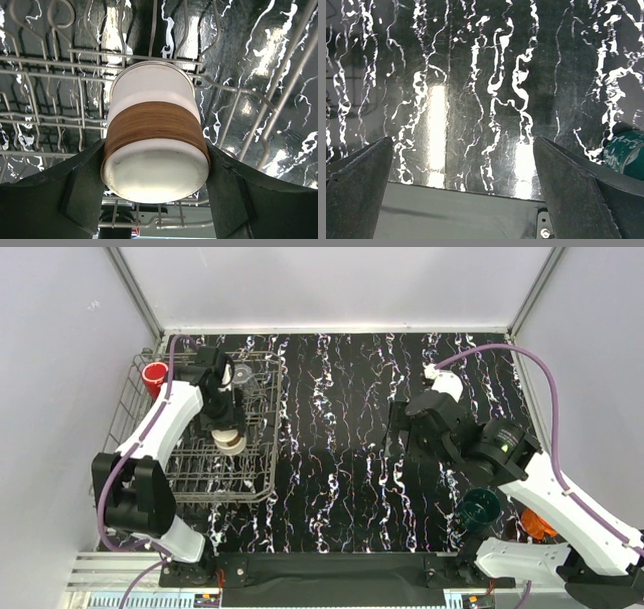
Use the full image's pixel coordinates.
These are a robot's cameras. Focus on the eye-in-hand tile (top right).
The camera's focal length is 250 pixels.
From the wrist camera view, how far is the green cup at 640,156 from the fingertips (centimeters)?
The gap is 33.7 cm.
